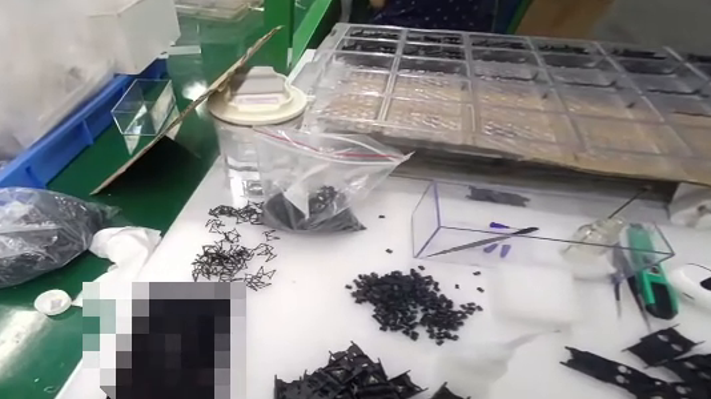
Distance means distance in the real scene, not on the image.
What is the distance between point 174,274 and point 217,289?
0.042m

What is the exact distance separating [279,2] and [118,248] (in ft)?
1.734

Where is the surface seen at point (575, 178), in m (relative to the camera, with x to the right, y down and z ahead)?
(0.238, -0.026, 0.576)

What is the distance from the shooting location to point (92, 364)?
256 millimetres

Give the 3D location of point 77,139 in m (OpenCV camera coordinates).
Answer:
(-0.362, -0.110, 0.507)

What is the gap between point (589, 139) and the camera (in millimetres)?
506

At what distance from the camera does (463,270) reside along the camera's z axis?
40.6cm

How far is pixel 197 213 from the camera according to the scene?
0.429 metres

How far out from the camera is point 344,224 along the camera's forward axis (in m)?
0.398

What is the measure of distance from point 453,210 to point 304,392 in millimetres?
277

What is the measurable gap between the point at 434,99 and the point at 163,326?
0.437 m

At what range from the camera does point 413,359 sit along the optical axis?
321 millimetres

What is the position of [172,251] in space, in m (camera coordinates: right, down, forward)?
(-0.166, 0.062, 0.362)

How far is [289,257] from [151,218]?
231mm

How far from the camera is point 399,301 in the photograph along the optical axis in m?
0.357

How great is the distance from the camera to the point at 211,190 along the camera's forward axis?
18.48 inches

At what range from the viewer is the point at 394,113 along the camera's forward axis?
49.8 centimetres
